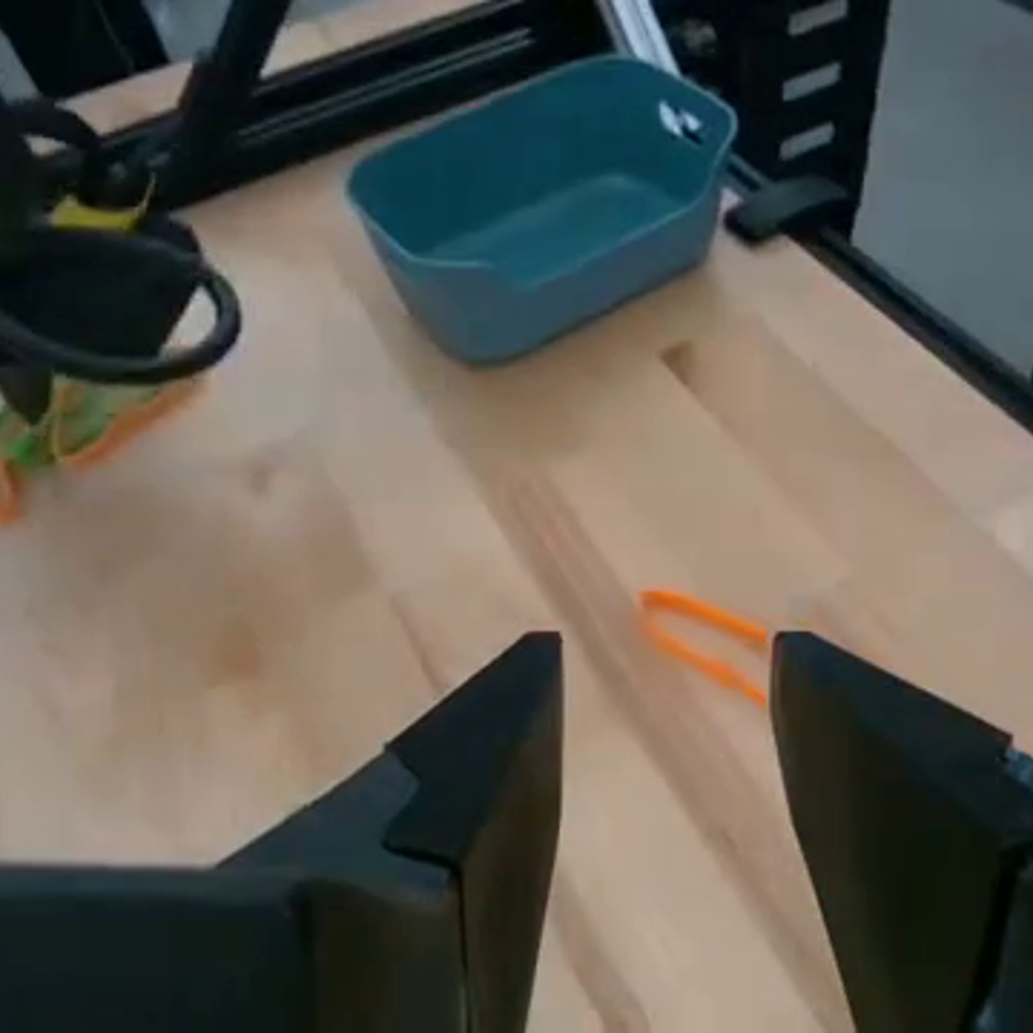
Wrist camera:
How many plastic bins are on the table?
There is one plastic bin on the table.
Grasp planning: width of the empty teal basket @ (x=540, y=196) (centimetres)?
16.0 cm.
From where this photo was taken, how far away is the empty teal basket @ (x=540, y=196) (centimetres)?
45.2 cm.
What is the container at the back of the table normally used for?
Holding or storing small items
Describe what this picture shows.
A gripper's two dark jaws reach over a wooden tabletop that holds an empty teal bin, a thin orange looped item and, at the left, something green and orange partly hidden by black equipment.
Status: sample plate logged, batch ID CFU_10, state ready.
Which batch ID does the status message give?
The batch ID is CFU_10.
